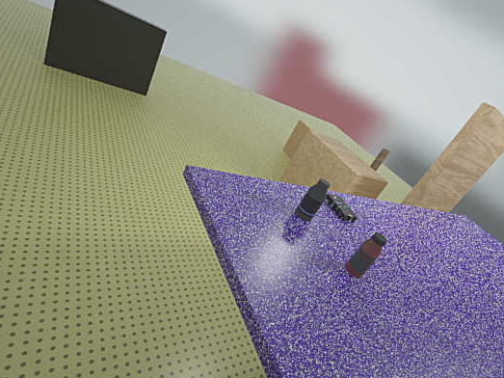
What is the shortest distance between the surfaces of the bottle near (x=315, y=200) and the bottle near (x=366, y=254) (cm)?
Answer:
13.9
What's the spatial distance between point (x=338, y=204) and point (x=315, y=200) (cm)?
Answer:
19.4
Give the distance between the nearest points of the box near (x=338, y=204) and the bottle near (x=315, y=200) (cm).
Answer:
12.4
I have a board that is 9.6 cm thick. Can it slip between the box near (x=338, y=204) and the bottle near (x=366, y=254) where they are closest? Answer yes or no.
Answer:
yes
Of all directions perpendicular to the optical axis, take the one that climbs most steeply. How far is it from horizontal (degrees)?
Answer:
64
